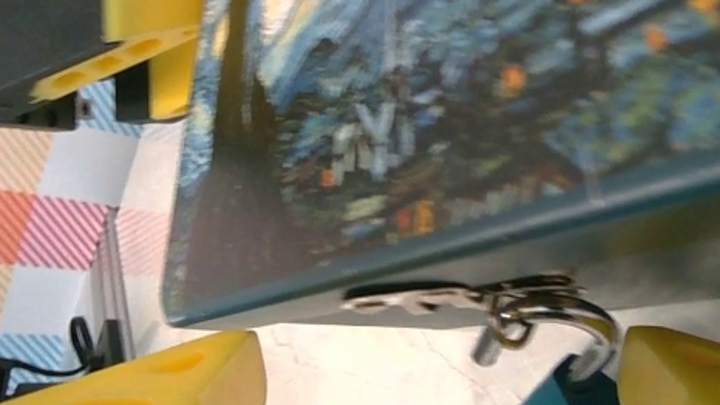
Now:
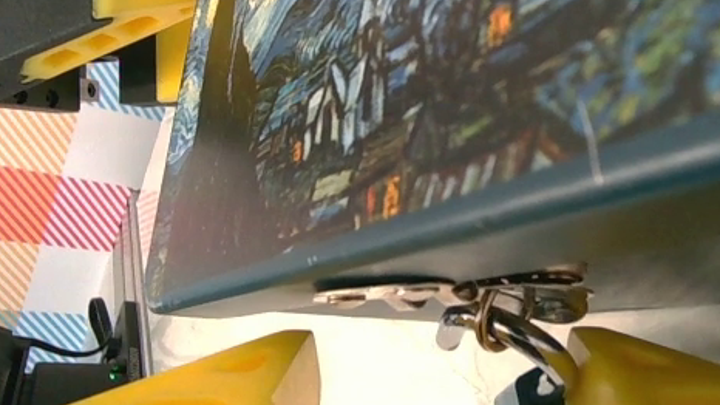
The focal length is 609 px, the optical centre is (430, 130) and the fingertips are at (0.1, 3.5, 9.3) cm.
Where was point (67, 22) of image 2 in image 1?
[79, 46]
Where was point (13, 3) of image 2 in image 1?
[25, 29]
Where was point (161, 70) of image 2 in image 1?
[155, 88]
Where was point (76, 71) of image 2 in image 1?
[77, 91]
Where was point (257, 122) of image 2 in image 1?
[280, 151]
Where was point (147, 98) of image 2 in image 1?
[141, 116]
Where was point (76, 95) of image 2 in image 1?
[72, 114]
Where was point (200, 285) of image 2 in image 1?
[227, 298]
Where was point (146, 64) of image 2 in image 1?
[137, 82]
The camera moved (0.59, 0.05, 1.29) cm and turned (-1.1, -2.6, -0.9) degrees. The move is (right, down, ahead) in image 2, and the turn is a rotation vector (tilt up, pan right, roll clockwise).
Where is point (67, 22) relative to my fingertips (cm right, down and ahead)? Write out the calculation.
Same point in image 1: (79, 46)
Lens distortion: small
With the camera's turn undone = (79, 46) rotated by (1.1, 2.6, 0.9) degrees = (115, 31)
Disparity in x = 115 − 67 = 48 px
Pixels from centre = 115 − 430 = -315 px
Depth = (focal length × move right − pixels from centre × move ahead) ÷ disparity = (609 × 0.59 − (-315) × 1.29) ÷ 48 = (359.31 − (-406.35)) ÷ 48 = 765.66 ÷ 48 = 16.0 cm
Right of the camera = (x − centre x) × depth ÷ focal length = (67 − 430) × 16.0 ÷ 609 = -9.5 cm
Down from the camera = (y − centre y) × depth ÷ focal length = (22 − 130) × 16.0 ÷ 609 = -2.8 cm
Offset = (right, down, depth) − fingertips = (-9.5, -2.8, 16.0) − (0.1, 3.5, 9.3) = (-9.6, -6.3, 6.7) cm
Between the fingers? no
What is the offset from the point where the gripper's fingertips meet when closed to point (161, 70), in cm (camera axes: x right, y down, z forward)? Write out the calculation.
Same point in image 1: (155, 88)
Lens distortion: small
With the camera's turn undone = (155, 88) rotated by (1.1, 2.6, 0.9) degrees = (188, 73)
Disparity in x = 188 − 161 = 27 px
Pixels from centre = 188 − 430 = -242 px
Depth = (focal length × move right − pixels from centre × move ahead) ÷ disparity = (609 × 0.59 − (-242) × 1.29) ÷ 27 = (359.31 − (-312.18)) ÷ 27 = 671.49 ÷ 27 = 24.9 cm
Right of the camera = (x − centre x) × depth ÷ focal length = (161 − 430) × 24.9 ÷ 609 = -11.0 cm
Down from the camera = (y − centre y) × depth ÷ focal length = (70 − 130) × 24.9 ÷ 609 = -2.5 cm
Offset = (right, down, depth) − fingertips = (-11.0, -2.5, 24.9) − (0.1, 3.5, 9.3) = (-11.1, -6.0, 15.6) cm
Between the fingers? no
